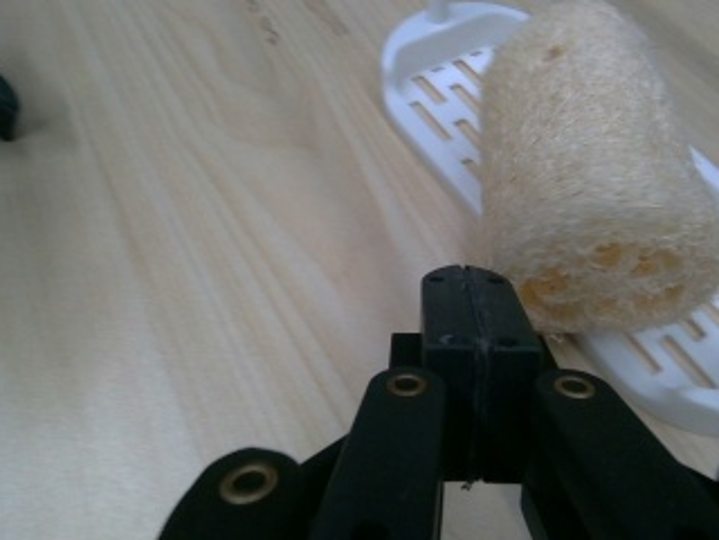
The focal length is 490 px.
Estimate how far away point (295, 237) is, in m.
0.15
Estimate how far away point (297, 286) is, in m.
0.14
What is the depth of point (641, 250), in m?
0.10
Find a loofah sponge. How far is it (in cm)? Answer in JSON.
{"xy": [607, 241], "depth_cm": 10.4}
